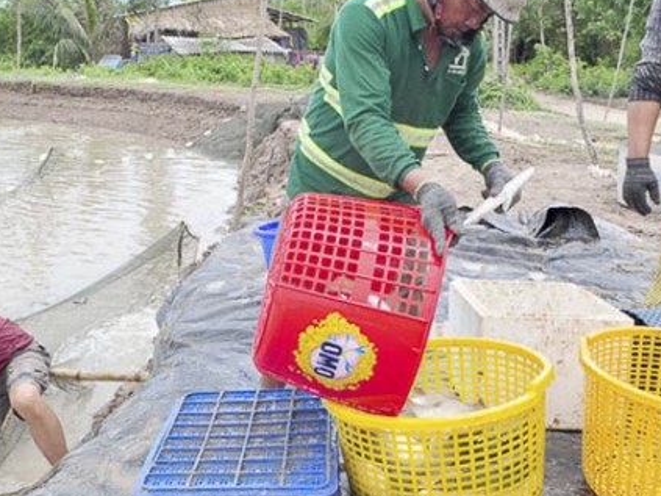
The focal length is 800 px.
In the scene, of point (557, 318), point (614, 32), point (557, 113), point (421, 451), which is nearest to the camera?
point (421, 451)

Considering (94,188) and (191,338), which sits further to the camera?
(94,188)

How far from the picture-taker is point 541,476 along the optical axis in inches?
76.1

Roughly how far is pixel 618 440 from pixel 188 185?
10.7 metres

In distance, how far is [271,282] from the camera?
1730 millimetres

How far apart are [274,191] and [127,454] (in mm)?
7517

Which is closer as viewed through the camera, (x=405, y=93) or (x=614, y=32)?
(x=405, y=93)

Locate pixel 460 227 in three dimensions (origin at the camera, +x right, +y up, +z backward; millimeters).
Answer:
(273, 43, -1683)

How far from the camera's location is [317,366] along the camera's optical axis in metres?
1.70

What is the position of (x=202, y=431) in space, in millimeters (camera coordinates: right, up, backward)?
(-313, -444, -1958)

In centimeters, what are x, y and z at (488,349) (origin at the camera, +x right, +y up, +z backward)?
(42, -27, -215)

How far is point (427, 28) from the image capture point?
1964 millimetres

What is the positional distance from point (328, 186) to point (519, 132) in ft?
40.2

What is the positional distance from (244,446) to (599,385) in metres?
0.87

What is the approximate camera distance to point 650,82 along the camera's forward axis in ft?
7.75

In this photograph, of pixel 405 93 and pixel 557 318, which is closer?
pixel 405 93

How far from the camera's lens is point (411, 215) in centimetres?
181

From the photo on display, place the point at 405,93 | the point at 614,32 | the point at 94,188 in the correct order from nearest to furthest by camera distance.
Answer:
the point at 405,93
the point at 94,188
the point at 614,32

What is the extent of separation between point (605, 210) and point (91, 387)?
4610 millimetres

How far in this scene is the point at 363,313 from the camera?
1.65 metres

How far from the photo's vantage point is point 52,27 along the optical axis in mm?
27574

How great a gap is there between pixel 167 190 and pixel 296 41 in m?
24.2

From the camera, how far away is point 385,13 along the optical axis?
1.92 m
